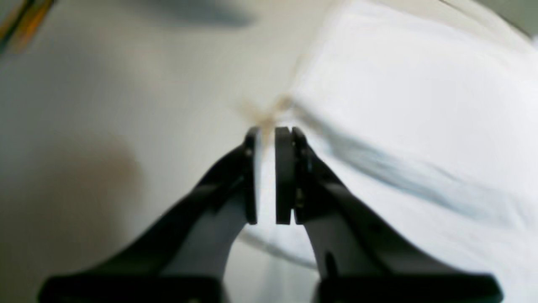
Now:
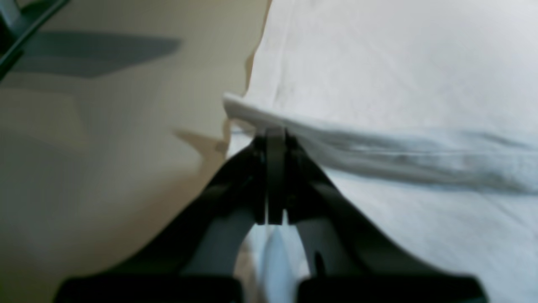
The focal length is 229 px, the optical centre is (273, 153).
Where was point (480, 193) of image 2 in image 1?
[430, 202]
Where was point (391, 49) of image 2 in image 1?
[412, 89]
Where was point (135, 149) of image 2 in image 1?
[205, 94]
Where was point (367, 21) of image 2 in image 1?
[403, 60]
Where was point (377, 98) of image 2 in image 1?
[390, 121]
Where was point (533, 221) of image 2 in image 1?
[453, 226]
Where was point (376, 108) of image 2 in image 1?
[387, 128]
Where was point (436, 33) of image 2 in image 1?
[447, 89]
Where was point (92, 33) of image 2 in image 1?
out of view
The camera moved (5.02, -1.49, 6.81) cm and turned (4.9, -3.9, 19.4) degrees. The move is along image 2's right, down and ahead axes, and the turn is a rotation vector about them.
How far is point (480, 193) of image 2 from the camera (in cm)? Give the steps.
In image 1: (430, 202)
Lens distortion: small
Without the rotation = (430, 202) rotated by (-4.9, 3.9, -19.4) degrees = (467, 164)
Disparity in y = 164 - 193 = -29 px
Pixels from centre = 164 - 153 = 11 px
Depth = (focal length * move down - pixels from centre * move ahead) / disparity = (229 * (-1.49) - 11 * 6.81) / (-29) = (-341.21 - 74.91) / (-29) = -416.12 / (-29) = 14.3 cm
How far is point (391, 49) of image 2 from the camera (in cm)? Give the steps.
In image 1: (412, 89)
Lens distortion: small
Without the rotation = (412, 89) rotated by (-4.9, 3.9, -19.4) degrees = (403, 62)
Disparity in y = 62 - 49 = 13 px
Pixels from centre = 62 - 153 = -91 px
Depth = (focal length * move down - pixels from centre * move ahead) / disparity = (229 * (-1.49) - (-91) * 6.81) / 13 = (-341.21 - (-619.71)) / 13 = 278.5 / 13 = 21.4 cm
